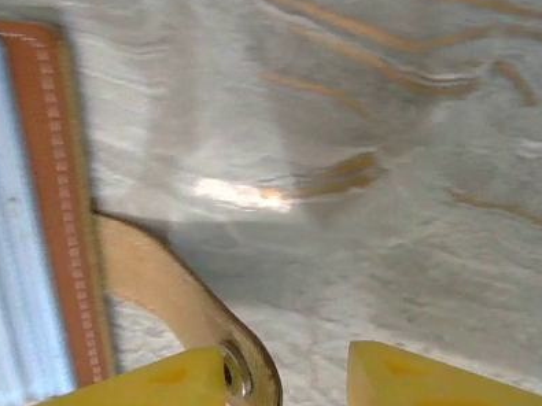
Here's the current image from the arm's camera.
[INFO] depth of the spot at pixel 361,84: 8.4cm
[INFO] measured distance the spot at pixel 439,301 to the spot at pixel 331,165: 3.1cm
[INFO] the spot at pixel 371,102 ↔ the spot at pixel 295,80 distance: 1.3cm
